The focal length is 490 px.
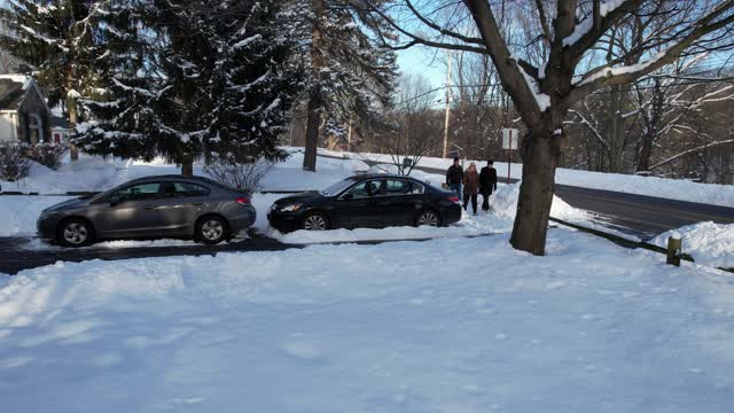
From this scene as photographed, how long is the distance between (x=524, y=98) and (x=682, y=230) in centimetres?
459

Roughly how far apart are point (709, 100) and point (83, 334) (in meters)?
36.5

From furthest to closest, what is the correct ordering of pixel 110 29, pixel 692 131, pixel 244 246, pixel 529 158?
pixel 692 131, pixel 110 29, pixel 244 246, pixel 529 158

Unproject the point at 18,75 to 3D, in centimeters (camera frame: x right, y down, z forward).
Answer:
(-2707, -1021, 3838)

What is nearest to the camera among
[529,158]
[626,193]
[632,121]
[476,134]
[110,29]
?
[529,158]

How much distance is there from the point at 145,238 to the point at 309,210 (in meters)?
3.60

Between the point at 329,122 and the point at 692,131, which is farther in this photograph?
the point at 329,122

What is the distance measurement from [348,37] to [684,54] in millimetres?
17320

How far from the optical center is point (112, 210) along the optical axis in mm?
10281

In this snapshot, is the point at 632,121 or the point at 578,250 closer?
the point at 578,250

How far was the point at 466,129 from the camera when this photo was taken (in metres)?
49.3

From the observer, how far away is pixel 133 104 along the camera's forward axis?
18125 millimetres

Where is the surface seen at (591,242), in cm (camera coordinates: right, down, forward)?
(430, 69, 946)

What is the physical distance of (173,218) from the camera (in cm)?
1059

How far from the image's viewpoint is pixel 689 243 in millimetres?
9289

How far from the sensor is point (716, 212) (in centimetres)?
1817

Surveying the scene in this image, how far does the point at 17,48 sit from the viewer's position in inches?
1000

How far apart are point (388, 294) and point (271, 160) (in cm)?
1471

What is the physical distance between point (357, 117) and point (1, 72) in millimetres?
69135

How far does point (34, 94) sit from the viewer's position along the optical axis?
36875mm

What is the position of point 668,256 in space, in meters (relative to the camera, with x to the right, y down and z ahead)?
(4.71, 0.78, 7.73)

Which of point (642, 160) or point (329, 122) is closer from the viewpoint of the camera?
point (642, 160)

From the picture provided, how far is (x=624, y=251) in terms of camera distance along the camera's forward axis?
8672 millimetres
